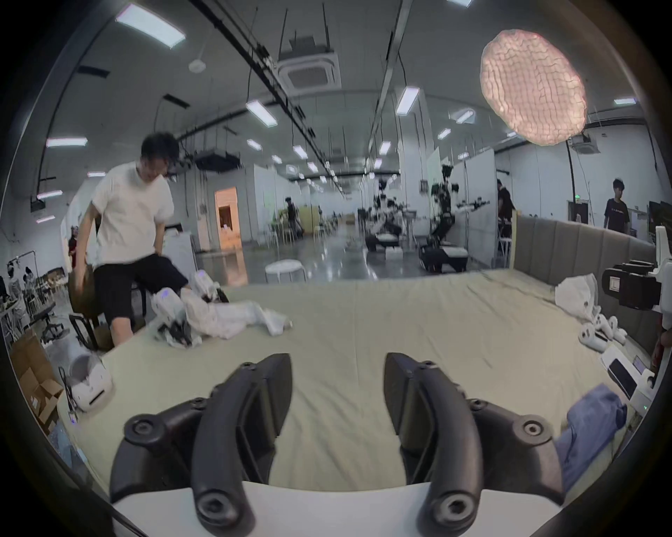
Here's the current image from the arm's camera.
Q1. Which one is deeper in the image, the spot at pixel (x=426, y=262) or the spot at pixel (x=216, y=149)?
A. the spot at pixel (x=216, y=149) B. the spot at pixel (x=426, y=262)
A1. A. the spot at pixel (x=216, y=149)

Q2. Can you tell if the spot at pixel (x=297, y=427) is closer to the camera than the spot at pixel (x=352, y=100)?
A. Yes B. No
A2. A. Yes

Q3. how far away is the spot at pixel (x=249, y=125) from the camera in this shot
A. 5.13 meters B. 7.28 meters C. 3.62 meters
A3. A. 5.13 meters

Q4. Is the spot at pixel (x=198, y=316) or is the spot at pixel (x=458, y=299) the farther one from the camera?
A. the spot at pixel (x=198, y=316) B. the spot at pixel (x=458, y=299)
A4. B. the spot at pixel (x=458, y=299)

